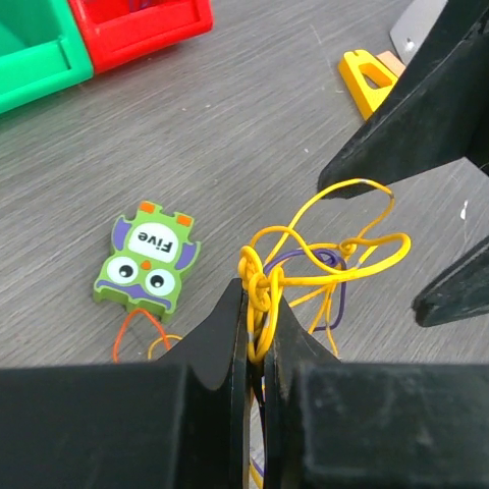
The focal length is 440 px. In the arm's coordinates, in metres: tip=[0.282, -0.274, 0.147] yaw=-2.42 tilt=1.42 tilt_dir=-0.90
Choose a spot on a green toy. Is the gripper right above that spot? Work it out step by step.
Green toy: at (149, 264)
Where the gripper would land: (189, 388)
Offset right in the image: about -0.035 m
Offset up in the image: about 0.067 m
Image right, in the arm's axes = (cos(yaw), sin(yaw)) = (cos(-2.42), sin(-2.42)) = (-0.751, -0.661)
Image up, in the arm's axes = (-sin(yaw), cos(yaw)) = (0.661, -0.751)
Move = offset right * image right + offset up * image up = -0.035 * (-0.751, -0.661) + 0.067 * (0.661, -0.751) = (0.071, -0.027) m
Goal = tip + move = (0.282, -0.274) + (0.071, -0.027) = (0.353, -0.301) m
Distance to move = sqrt(0.071^2 + (-0.027)^2) = 0.076 m
Lined up (within 0.02 m)? 0.076 >= 0.02, so no
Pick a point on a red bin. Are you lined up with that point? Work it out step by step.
Red bin: at (128, 28)
Where the gripper would land: (189, 388)
Offset right in the image: about -0.077 m
Offset up in the image: about 0.238 m
Image right, in the arm's axes = (cos(yaw), sin(yaw)) = (cos(-2.42), sin(-2.42)) = (-0.751, -0.661)
Image up, in the arm's axes = (-sin(yaw), cos(yaw)) = (0.661, -0.751)
Move = offset right * image right + offset up * image up = -0.077 * (-0.751, -0.661) + 0.238 * (0.661, -0.751) = (0.215, -0.128) m
Goal = tip + move = (0.282, -0.274) + (0.215, -0.128) = (0.497, -0.402) m
Distance to move = sqrt(0.215^2 + (-0.128)^2) = 0.250 m
Lined up (within 0.02 m)? 0.250 >= 0.02, so no
